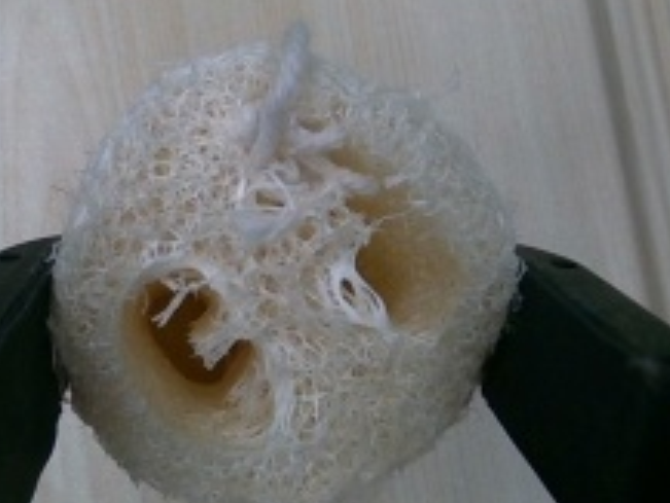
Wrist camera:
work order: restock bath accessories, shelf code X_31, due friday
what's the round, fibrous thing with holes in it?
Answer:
it looks like a piece of natural loofah sponge.
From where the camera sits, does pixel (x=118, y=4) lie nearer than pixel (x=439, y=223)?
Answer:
No.
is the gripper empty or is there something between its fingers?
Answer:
there's something between its fingers, so it isn't empty.
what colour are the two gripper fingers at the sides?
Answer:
very dark, nearly black
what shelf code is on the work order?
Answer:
the shelf code is X_31.
